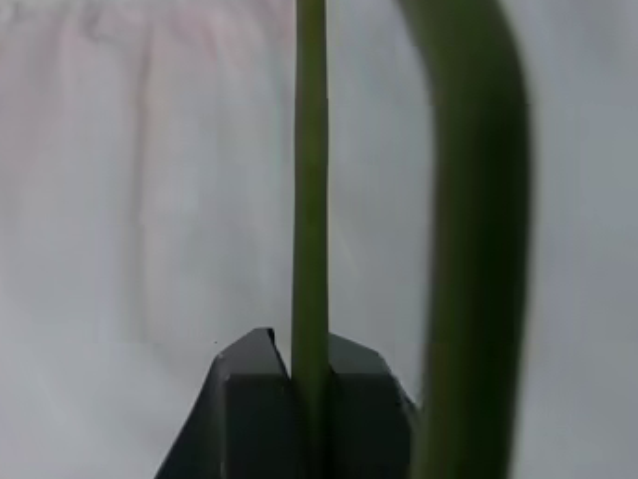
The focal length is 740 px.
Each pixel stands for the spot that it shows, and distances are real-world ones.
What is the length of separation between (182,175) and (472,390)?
4.76 inches

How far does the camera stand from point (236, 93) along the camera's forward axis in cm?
20.6

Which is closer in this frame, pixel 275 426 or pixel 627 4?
pixel 275 426

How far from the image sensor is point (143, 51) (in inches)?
8.37

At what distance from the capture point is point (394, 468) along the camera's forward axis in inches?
2.66

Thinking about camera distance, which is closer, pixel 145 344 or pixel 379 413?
pixel 379 413

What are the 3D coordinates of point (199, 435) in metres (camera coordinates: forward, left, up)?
(0.070, 0.012, -0.019)

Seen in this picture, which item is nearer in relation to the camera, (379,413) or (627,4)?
(379,413)

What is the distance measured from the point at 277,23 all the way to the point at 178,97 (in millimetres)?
35

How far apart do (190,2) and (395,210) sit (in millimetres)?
88

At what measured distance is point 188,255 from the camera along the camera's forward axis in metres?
0.189

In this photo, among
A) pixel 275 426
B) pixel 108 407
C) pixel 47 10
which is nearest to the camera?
pixel 275 426

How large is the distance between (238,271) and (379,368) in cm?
11.2

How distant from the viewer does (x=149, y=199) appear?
195mm

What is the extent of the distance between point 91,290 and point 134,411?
35 millimetres

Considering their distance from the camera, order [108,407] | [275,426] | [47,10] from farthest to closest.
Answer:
[47,10]
[108,407]
[275,426]

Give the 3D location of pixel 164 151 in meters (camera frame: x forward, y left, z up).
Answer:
(0.200, 0.043, 0.024)

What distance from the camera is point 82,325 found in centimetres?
18.5

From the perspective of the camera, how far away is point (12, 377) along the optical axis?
18.7 centimetres

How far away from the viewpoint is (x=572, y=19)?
0.205 metres

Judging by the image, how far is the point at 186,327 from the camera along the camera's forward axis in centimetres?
18.1

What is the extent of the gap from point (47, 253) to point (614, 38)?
157 millimetres

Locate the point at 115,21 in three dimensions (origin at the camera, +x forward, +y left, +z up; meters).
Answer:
(0.218, 0.061, 0.065)
